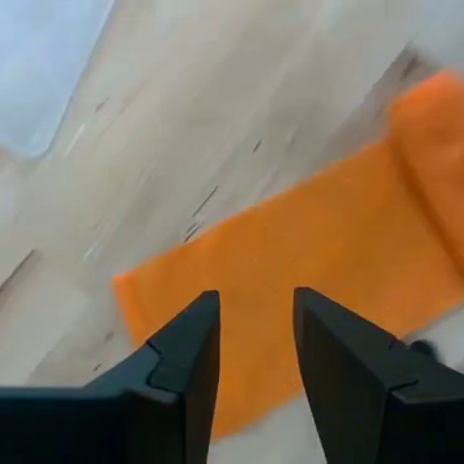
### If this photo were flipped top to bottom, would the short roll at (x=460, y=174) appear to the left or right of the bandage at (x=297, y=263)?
Right

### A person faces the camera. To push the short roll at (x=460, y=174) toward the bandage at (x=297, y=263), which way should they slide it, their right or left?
Right

